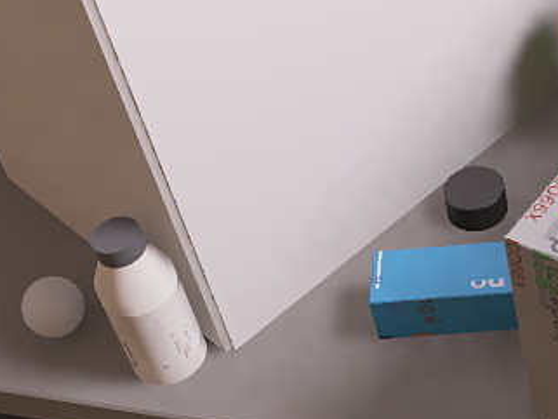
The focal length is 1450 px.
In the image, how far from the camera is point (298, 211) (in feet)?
3.008

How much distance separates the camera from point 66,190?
998mm

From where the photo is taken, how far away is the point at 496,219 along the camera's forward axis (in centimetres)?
95.8

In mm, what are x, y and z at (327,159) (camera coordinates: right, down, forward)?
(31, -32, 913)

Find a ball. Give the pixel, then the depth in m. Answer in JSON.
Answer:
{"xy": [53, 306], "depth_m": 0.955}

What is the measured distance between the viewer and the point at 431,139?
0.972m

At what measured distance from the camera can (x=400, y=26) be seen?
0.901 m

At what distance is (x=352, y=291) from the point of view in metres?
0.951

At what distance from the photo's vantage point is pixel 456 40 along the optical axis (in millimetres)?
942

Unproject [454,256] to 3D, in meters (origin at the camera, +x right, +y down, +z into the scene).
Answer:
(0.109, 0.029, 0.902)

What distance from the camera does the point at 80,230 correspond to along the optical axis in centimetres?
103.6

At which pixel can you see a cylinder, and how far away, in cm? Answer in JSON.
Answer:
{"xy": [475, 199], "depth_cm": 95.3}
